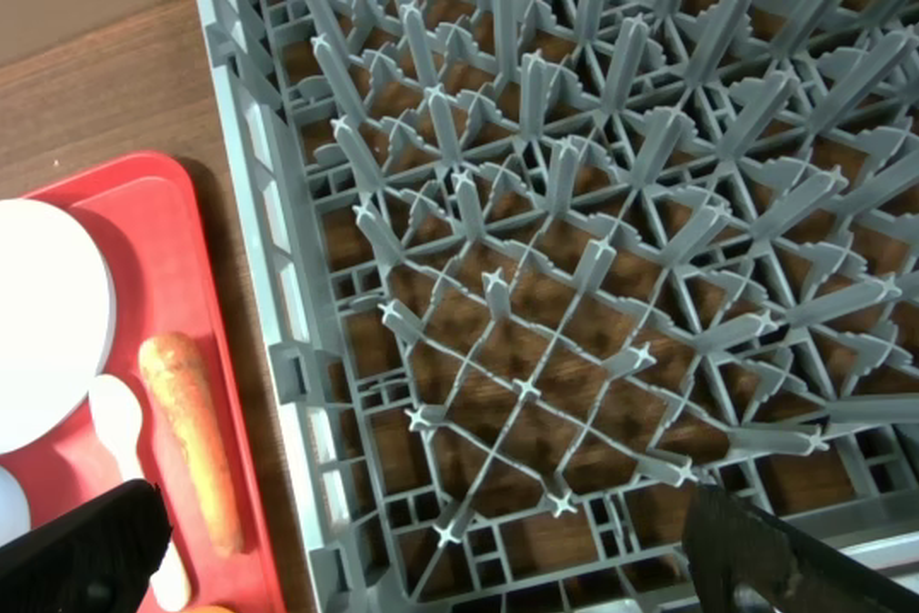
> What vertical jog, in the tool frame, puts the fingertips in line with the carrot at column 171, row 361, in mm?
102 millimetres down.
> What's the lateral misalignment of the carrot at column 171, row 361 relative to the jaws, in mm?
156 millimetres to the left.
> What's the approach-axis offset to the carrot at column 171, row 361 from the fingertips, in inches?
~8.8 inches.
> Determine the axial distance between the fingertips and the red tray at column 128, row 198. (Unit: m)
~0.334 metres.
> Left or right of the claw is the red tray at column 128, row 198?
Left.
